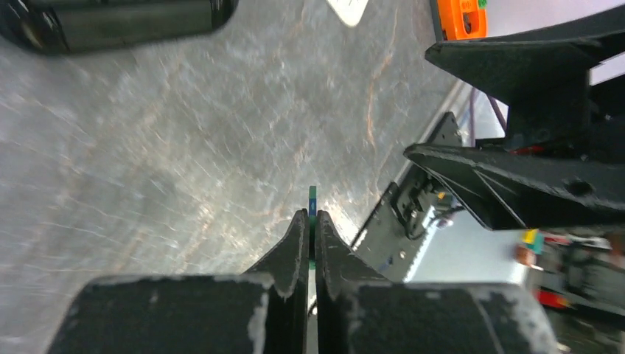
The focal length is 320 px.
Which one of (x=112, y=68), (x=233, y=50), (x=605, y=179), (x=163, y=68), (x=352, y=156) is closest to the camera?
(x=605, y=179)

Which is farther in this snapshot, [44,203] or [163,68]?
[163,68]

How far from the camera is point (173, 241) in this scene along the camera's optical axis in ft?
0.739

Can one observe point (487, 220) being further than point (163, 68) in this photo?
No

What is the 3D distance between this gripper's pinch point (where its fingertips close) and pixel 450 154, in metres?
0.081

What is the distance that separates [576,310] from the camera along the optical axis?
9.436ft

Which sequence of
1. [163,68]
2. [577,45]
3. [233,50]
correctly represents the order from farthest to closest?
[233,50]
[163,68]
[577,45]

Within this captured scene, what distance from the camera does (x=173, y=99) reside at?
22.1 cm

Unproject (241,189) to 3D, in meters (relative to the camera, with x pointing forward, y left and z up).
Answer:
(0.260, 0.062, -0.009)

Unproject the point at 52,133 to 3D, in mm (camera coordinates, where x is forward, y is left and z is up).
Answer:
(178, 149, 25)

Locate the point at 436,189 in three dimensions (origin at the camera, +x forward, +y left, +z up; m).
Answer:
(0.450, -0.168, -0.016)

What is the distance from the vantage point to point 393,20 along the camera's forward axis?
0.393 m

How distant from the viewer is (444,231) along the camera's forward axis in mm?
503

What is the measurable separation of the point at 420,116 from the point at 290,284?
16.41 inches

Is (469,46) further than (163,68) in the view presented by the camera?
No

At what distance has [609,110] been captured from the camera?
0.180 meters

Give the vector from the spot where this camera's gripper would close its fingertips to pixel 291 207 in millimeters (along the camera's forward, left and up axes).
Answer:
(147, 22, -9)

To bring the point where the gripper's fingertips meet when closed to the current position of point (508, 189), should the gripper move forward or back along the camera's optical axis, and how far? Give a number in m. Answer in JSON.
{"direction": "forward", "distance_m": 0.024}

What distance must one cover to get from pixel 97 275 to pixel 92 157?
73 mm

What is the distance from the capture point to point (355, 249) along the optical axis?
1.182 ft

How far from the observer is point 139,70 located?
0.206 m

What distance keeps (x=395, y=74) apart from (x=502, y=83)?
7.99 inches

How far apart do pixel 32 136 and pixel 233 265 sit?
0.505 ft

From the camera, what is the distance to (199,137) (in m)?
0.235

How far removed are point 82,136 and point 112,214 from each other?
5.0 centimetres

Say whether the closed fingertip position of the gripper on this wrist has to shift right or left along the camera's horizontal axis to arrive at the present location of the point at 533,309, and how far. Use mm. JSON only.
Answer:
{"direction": "right", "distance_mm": 24}

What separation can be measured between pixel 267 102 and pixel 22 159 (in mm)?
165
